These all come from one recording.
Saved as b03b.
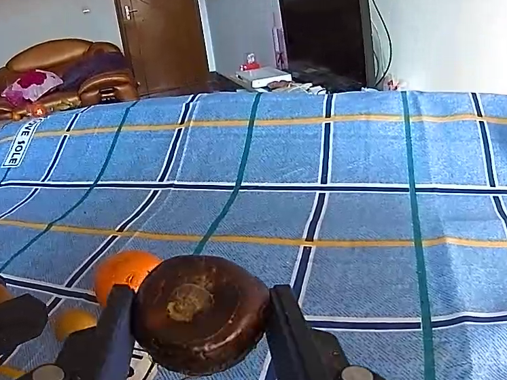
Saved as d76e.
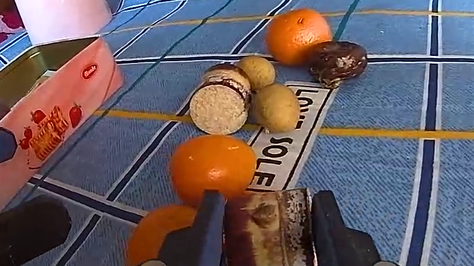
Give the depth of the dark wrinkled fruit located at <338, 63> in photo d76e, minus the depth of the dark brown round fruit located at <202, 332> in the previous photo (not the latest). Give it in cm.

11.1 cm.

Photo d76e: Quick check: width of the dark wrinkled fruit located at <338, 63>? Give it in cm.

Approx. 3.7 cm.

